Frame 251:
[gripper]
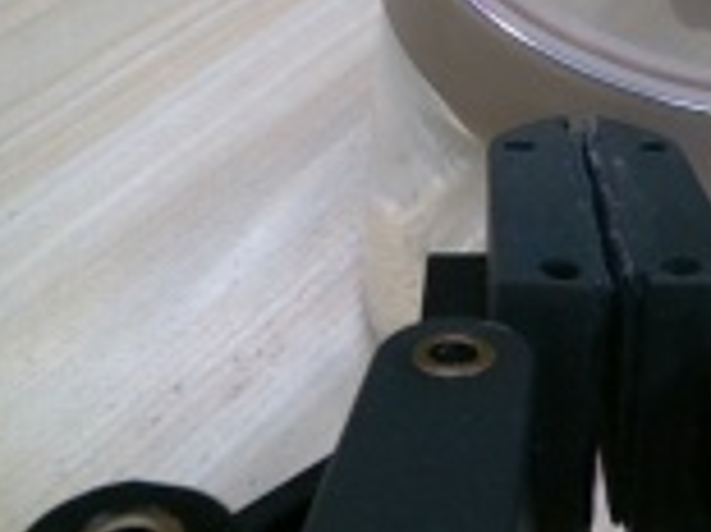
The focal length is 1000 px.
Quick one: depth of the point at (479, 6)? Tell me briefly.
Roughly 10.9 cm.

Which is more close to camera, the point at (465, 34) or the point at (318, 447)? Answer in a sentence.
It's the point at (465, 34).

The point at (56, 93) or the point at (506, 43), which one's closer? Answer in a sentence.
The point at (506, 43) is closer to the camera.

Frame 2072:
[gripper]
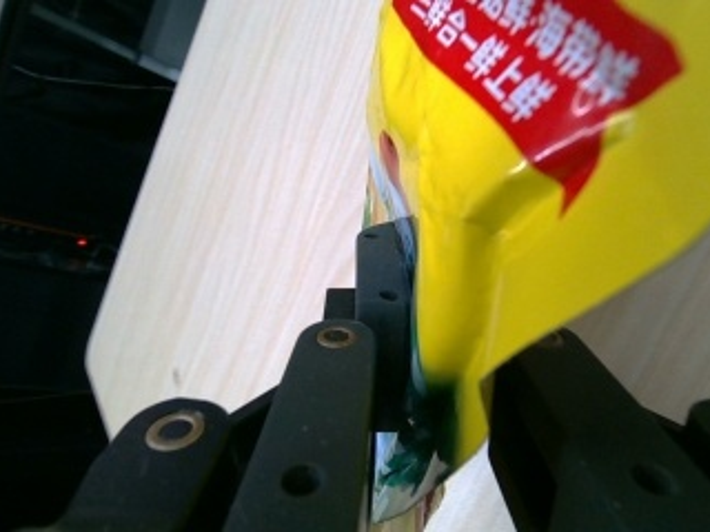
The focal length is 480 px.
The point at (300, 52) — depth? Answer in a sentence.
I'd say 32.7 cm.

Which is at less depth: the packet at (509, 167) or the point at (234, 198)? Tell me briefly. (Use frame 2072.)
Closer: the packet at (509, 167)

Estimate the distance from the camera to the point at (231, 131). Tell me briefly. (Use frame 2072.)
Maybe 38.0 cm.

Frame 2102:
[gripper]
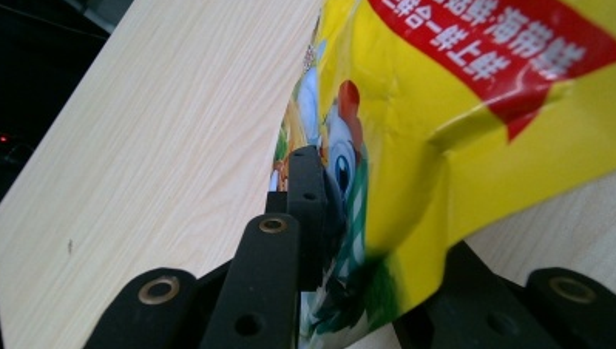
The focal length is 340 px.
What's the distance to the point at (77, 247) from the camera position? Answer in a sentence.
Its depth is about 30.2 cm.

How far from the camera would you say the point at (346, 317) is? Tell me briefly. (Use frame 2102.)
8.0 cm from the camera.

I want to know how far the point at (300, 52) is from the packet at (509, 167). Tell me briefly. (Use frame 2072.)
Just about 30.7 cm.

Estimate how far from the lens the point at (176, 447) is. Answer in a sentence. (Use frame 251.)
That's 18.0 cm.

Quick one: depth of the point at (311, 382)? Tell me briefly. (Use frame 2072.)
About 6.8 cm.

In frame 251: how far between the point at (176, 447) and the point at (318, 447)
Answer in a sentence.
The distance is about 2.4 cm.

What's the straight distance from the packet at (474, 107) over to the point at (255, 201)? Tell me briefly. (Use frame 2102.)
approx 17.6 cm

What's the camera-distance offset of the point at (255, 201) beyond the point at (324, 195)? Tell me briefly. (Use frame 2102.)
Approximately 12.9 cm.

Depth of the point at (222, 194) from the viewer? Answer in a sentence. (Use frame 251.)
It's about 21.2 cm away.

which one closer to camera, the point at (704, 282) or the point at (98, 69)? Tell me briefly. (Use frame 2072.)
The point at (704, 282), it seems.

